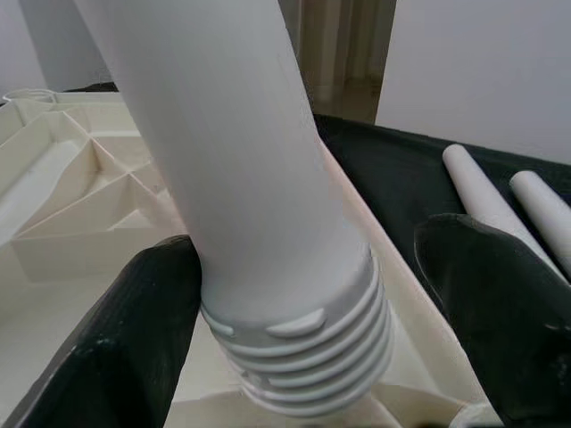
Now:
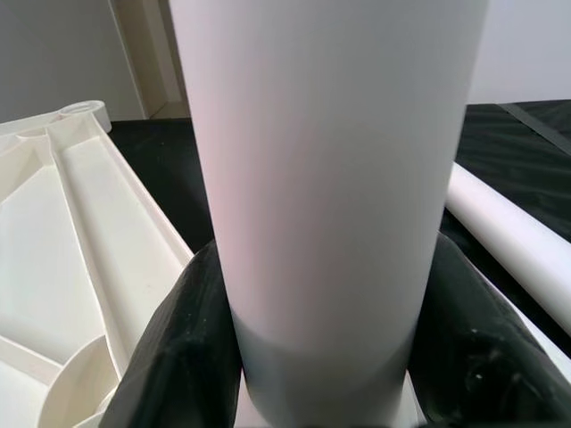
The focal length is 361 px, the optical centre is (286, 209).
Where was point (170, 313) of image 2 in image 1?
on the gripper
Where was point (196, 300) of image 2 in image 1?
on the gripper
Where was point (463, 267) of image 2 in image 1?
on the gripper
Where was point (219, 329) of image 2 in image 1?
on the gripper
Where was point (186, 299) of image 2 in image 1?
on the gripper
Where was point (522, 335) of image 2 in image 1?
on the gripper
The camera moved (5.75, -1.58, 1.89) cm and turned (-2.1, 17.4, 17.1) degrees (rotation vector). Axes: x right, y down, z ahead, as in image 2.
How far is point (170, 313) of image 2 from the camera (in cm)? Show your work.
Match in image 1: it moves with the camera, so can't triangulate
Estimated depth ≈ 6.0 cm
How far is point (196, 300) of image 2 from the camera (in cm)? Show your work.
Match in image 1: it moves with the camera, so can't triangulate
Estimated depth ≈ 6.2 cm
